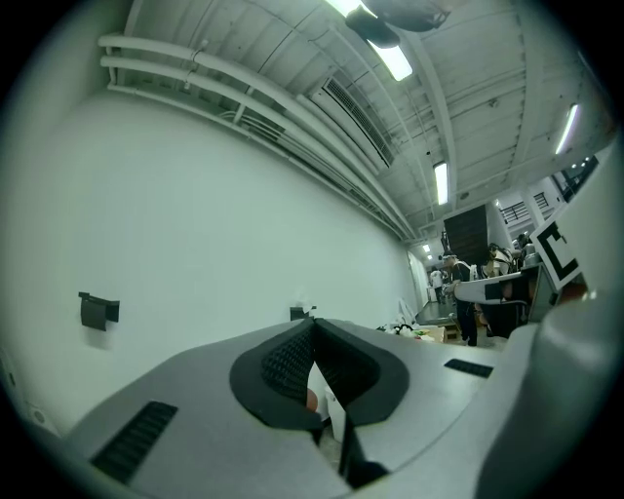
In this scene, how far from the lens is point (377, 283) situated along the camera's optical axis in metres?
2.117

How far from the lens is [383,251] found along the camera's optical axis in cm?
270.4

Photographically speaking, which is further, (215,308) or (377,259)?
(377,259)

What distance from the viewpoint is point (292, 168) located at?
1.507 m

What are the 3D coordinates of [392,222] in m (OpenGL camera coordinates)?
(1.812, 0.559, -3.058)

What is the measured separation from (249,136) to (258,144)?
0.584 feet

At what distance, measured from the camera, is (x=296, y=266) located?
1.156 meters

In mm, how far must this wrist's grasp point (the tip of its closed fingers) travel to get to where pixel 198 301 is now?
845

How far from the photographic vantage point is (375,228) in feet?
9.080

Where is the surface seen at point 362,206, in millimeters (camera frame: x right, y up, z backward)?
(816, 674, -2280)

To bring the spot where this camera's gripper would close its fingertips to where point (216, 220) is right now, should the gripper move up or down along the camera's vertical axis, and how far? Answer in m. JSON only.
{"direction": "up", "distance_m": 0.222}

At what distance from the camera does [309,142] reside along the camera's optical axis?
4.145 feet

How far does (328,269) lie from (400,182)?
89.35 inches

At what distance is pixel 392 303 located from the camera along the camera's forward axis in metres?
2.342

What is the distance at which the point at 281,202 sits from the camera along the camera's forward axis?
1252 mm

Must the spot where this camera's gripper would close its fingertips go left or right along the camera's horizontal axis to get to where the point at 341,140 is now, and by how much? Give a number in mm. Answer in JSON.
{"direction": "right", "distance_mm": 299}

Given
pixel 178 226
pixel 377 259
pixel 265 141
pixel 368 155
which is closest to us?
pixel 178 226

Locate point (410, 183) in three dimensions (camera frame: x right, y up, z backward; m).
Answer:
(1.882, 1.216, -2.368)

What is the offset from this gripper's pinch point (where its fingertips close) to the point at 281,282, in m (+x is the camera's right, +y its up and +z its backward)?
(-0.227, -0.194, -0.908)

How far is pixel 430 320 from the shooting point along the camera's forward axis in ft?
10.000

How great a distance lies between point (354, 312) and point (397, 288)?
5.958 feet

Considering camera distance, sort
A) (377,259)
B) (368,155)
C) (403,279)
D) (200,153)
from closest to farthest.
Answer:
(200,153)
(368,155)
(377,259)
(403,279)

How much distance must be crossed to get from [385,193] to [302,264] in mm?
1790

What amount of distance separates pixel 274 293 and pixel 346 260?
3.238 ft

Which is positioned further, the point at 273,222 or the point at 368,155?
the point at 368,155

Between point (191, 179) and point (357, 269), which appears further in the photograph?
point (357, 269)

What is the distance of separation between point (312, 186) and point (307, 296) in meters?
1.228
